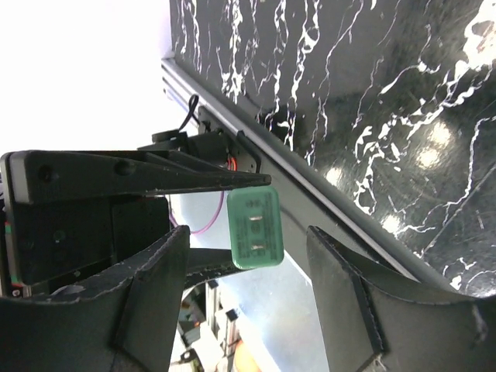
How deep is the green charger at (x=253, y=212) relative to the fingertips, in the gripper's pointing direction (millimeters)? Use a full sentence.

The remaining forward travel before the fingers are even with the green charger at (x=253, y=212) is 8 millimeters.

